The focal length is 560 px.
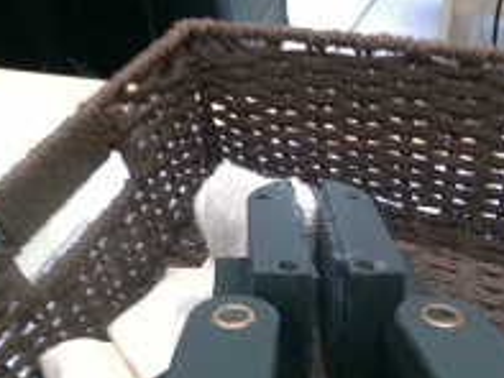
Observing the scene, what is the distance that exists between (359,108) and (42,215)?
0.574 feet

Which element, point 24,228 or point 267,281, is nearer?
point 267,281

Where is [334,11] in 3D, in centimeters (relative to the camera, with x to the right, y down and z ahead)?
(35.5, -76.9, 241.5)

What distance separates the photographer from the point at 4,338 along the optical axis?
224 millimetres

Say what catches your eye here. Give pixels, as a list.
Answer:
- cloth (223, 200)

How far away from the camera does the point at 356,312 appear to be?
0.077 m

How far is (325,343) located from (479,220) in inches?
10.59

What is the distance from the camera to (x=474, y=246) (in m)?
0.316

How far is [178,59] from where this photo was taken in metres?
0.317

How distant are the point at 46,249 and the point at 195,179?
109 millimetres

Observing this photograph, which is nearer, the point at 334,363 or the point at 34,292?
the point at 334,363

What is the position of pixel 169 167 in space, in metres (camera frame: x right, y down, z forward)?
(-0.047, -0.012, 0.324)

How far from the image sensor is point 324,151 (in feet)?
1.113

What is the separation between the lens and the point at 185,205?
34.8cm

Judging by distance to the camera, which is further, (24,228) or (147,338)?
(147,338)

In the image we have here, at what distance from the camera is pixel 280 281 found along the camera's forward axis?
7.7cm

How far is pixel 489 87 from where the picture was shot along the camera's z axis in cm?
26.9

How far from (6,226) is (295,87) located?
0.566ft
